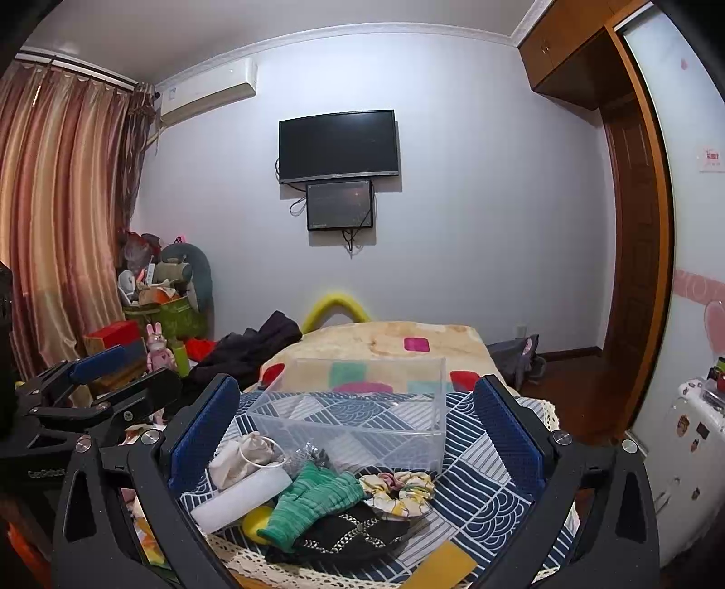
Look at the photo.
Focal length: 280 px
How far is pixel [243, 79] to pixel [554, 351]? (in m)
=> 2.97 meters
Need depth of pixel [449, 229] from the camera. (in m)
=> 1.60 meters
is pixel [509, 514] further away than 0.09 meters from cam
Yes or no?
=> yes
Quick one: depth of pixel [414, 130]? (in m)
=> 1.47 meters
What's the camera depth reading for pixel [554, 351]? (in m)
=> 1.72 meters
